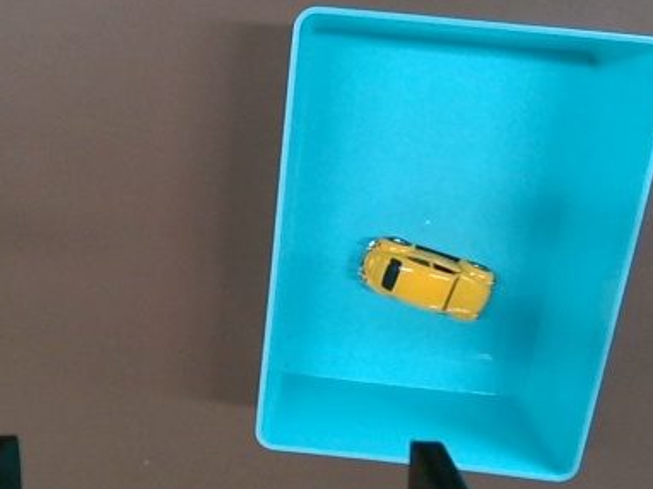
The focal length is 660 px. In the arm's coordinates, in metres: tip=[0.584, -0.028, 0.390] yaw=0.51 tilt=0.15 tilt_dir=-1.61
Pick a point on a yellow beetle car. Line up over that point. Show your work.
Yellow beetle car: at (428, 279)
Spot straight below the gripper: (276, 202)
Offset right in the image ≈ 0.114 m
Offset up in the image ≈ -0.075 m
Image right, in the arm's axes = (cos(yaw), sin(yaw)) = (cos(0.51), sin(0.51)) = (0.873, 0.488)
Image up, in the arm's axes = (-sin(yaw), cos(yaw)) = (-0.488, 0.873)
Move = offset right × image right + offset up × image up = 0.114 × (0.873, 0.488) + (-0.075) × (-0.488, 0.873) = (0.136, -0.010) m
New position = tip + move = (0.584, -0.028) + (0.136, -0.010) = (0.720, -0.038) m
Length of the move = √(0.136² + (-0.010)²) = 0.136 m
Lined up before moving (within 0.02 m)? 0.136 ≥ 0.02, so no
